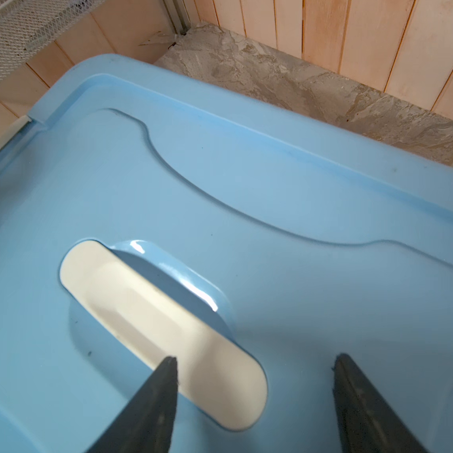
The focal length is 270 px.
From the tips of the fingers, how far forward along the approach axis is the lid?
1) 0.073 meters
2) 0.034 meters
3) 0.338 meters
4) 0.157 meters
-> 2)
Do we move right or left to line up with the lid?
1) left
2) right
-> 2)
What vertical jog, in the gripper frame, puts the fingertips in line with the lid?
1) 0.026 meters down
2) 0.026 meters up
-> 2)
